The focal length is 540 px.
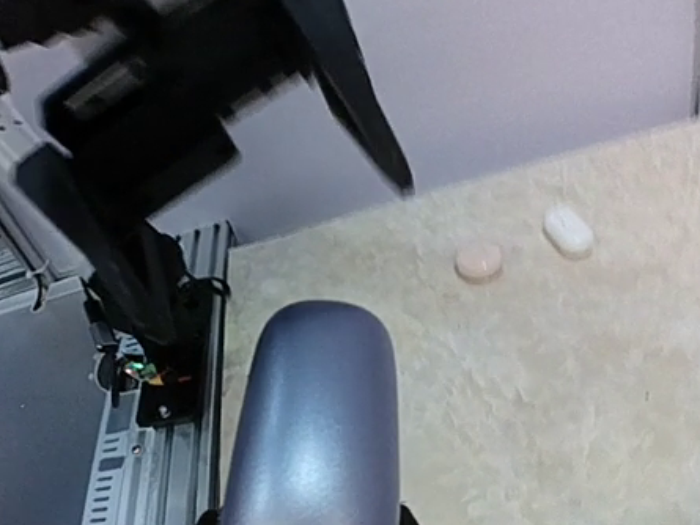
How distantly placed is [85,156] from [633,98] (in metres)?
0.725

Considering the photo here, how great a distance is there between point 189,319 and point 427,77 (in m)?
0.393

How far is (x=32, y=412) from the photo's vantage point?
522mm

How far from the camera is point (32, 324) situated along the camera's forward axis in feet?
2.127

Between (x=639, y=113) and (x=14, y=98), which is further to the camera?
(x=639, y=113)

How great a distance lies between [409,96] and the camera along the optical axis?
24.88 inches

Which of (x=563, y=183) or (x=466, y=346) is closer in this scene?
(x=466, y=346)

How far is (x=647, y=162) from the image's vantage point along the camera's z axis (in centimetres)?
60.0

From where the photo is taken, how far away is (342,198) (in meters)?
0.713

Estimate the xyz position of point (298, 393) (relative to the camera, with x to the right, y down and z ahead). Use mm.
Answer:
(-8, 20, 80)

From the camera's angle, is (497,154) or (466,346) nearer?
(466,346)

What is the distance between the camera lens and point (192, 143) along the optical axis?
203 mm

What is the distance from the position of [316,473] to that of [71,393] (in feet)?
1.868

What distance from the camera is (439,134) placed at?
66.9 centimetres

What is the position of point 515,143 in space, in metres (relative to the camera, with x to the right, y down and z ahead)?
(0.225, -0.158, 0.692)

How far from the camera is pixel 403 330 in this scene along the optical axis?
50.3 centimetres

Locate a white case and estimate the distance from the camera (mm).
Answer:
[568,230], 522 mm
